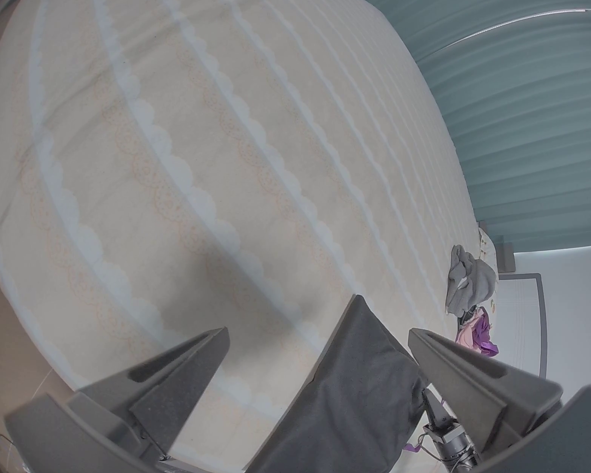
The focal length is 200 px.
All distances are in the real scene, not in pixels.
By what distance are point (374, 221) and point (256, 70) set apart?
0.230 meters

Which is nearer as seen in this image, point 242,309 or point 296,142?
point 242,309

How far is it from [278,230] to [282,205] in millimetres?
23

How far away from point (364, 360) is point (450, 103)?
1580mm

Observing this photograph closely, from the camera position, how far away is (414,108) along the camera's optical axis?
1.500 ft

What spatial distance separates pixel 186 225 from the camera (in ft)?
0.417

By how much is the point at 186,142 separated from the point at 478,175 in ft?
5.669

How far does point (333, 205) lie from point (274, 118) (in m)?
0.109

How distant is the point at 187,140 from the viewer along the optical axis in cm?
13.1

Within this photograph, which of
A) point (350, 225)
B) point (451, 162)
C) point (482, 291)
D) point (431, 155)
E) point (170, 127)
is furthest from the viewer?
point (451, 162)

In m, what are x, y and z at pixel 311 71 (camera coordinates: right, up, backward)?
(0.015, 0.221, -0.215)

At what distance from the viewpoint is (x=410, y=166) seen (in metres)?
0.346

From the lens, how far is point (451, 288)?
406 mm

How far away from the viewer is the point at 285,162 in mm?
178

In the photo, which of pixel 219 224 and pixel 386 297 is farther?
pixel 386 297

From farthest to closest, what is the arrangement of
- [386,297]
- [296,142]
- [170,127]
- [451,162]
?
1. [451,162]
2. [386,297]
3. [296,142]
4. [170,127]

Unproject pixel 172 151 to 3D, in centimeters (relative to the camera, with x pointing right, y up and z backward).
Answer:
(-9.0, 6.0, -12.4)

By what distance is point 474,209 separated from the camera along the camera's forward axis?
119.9 cm

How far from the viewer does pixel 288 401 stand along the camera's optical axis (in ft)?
0.484

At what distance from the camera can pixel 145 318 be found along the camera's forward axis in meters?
0.104

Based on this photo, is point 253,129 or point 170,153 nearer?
point 170,153

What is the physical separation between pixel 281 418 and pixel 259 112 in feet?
0.936

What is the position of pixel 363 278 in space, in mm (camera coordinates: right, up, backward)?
(80, -50, -222)
